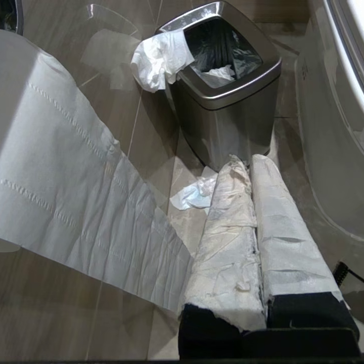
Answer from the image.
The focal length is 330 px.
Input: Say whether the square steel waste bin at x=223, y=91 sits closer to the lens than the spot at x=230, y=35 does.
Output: yes
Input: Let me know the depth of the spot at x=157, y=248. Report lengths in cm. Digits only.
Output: 40
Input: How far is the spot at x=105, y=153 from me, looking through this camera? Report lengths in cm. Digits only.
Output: 25
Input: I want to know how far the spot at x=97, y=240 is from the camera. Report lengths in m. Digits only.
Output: 0.25
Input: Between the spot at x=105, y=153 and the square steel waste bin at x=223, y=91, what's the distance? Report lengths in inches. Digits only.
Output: 14
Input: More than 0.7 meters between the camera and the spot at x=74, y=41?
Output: no
